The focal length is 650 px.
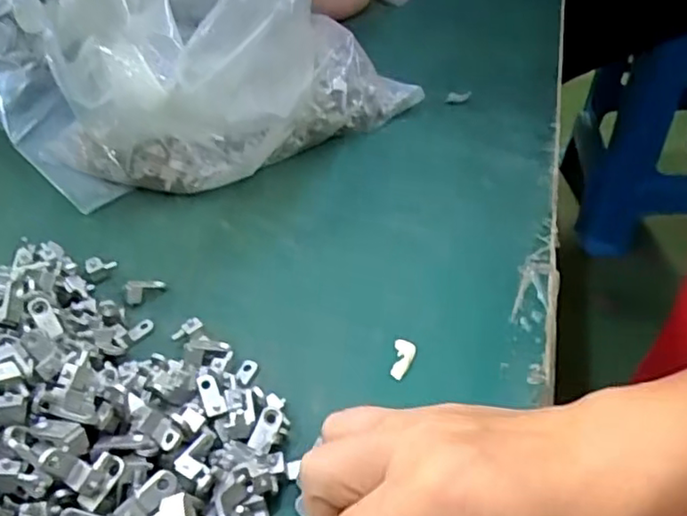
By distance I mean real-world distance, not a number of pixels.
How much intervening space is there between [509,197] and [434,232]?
0.181 feet

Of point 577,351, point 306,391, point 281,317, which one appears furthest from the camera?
point 577,351

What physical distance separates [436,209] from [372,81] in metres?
0.130

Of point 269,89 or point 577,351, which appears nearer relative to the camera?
point 269,89

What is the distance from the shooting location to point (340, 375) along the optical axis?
1.081 feet

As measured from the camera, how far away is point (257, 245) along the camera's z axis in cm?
40.6

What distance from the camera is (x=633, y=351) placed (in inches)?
50.78

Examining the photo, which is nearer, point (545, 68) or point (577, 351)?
point (545, 68)

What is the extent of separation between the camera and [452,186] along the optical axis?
1.417 ft

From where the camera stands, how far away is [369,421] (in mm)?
248

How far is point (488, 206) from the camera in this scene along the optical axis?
1.346 ft

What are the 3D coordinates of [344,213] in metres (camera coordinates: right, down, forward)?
(0.001, -0.029, 0.422)

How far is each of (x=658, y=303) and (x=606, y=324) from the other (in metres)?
0.107

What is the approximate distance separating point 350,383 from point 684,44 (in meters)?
1.041

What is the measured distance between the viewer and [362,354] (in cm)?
34.0

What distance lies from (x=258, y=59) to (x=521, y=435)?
0.863 ft

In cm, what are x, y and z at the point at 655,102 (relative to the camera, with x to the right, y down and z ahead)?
(64.3, -32.0, 133.4)

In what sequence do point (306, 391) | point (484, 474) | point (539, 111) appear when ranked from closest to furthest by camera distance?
point (484, 474) < point (306, 391) < point (539, 111)

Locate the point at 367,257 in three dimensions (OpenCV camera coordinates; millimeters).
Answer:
(14, 0, 393)

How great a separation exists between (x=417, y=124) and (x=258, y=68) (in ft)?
0.482

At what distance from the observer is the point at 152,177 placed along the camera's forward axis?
0.458 m

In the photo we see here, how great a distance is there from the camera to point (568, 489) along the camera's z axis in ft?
0.691

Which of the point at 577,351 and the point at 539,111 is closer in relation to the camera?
the point at 539,111
